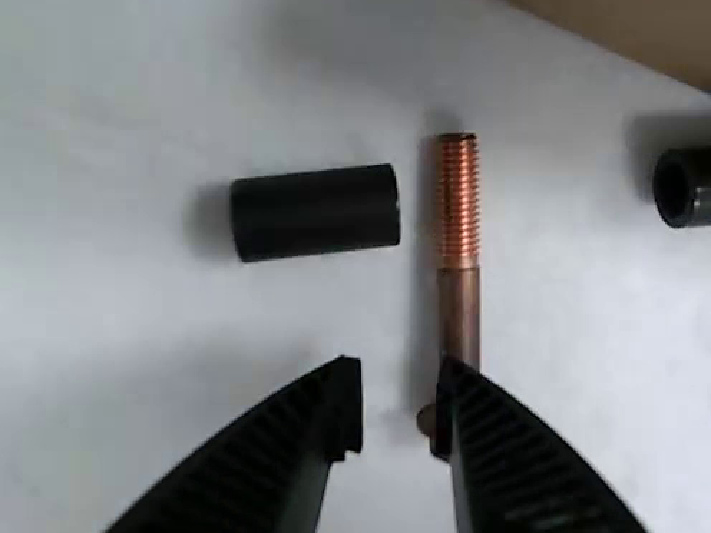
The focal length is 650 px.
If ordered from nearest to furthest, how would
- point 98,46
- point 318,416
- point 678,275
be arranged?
point 318,416
point 98,46
point 678,275

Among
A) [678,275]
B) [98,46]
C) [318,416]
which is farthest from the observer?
[678,275]

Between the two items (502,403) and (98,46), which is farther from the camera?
(98,46)

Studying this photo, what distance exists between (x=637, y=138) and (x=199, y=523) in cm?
12.6

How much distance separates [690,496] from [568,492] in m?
0.111

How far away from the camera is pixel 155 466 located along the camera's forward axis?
16.2cm

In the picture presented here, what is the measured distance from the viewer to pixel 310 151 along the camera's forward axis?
0.147m

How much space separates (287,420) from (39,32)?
0.314 feet

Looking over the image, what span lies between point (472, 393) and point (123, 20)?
0.104 m

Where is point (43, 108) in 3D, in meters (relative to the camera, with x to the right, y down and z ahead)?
(-0.066, -0.033, 0.141)

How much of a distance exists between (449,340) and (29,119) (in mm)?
103

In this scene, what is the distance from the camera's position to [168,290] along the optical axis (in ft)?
0.498

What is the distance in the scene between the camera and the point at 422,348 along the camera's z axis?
0.523ft

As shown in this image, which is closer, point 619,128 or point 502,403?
point 502,403

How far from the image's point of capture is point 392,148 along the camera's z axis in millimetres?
148

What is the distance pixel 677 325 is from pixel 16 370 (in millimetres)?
161

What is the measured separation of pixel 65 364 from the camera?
0.154 metres

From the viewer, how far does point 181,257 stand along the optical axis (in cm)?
15.0

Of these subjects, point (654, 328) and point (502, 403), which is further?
point (654, 328)

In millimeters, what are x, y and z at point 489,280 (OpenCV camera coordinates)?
(33, 3, 156)

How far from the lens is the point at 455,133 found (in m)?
0.142

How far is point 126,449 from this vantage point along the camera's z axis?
16.0 centimetres

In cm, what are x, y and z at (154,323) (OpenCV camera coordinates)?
(-4.7, 1.3, 15.3)
